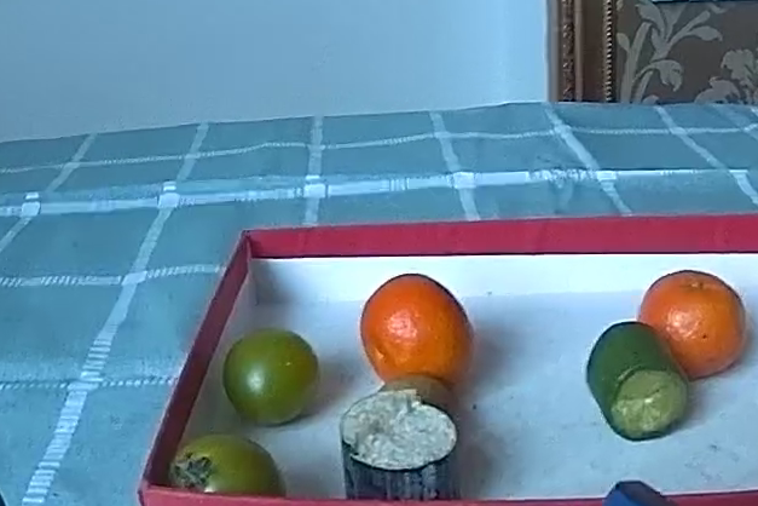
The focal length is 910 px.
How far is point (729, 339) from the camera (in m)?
0.308
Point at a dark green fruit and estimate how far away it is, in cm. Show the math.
Pixel: (267, 367)
Endpoints: (270, 328), (270, 425)
Apparent size = 425 - 328 = 97 px
True size ≈ 3.4 cm
Depth = focal length × true size / apparent size = 910 × 3.4 / 97 = 31.9 cm
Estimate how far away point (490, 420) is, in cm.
31.1
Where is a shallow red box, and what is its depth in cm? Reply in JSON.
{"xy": [536, 285], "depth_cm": 39.1}
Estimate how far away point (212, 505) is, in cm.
23.6
